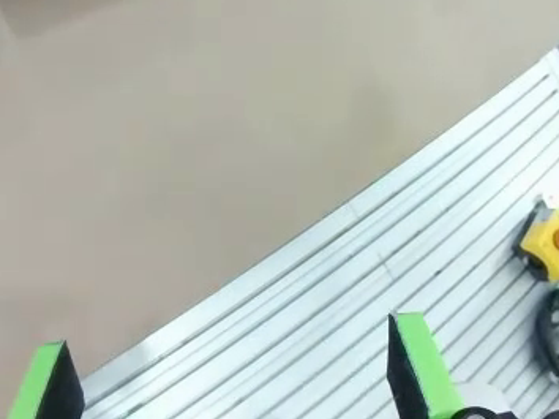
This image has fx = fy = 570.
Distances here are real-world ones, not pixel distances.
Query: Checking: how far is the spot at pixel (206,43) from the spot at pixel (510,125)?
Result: 53.4 cm
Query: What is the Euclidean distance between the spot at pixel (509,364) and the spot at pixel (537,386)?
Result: 7.7 cm
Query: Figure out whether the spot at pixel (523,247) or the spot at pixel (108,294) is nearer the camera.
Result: the spot at pixel (108,294)
